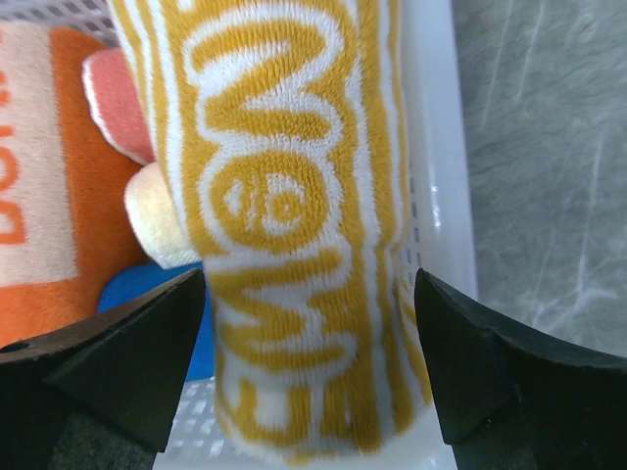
[request] How far to the side of the end effector does the white basket at column 441, row 245 lie?
[A] 5.2 centimeters left
[B] 5.2 centimeters right
[reply] B
[request] fingertips—the towel at column 270, row 98 distance?
[A] 7.0 centimeters
[B] 3.4 centimeters
[reply] A
[request] Please report the distance between the lens and the white basket at column 441, row 245.
[A] 15.1 centimeters
[B] 22.6 centimeters
[reply] A
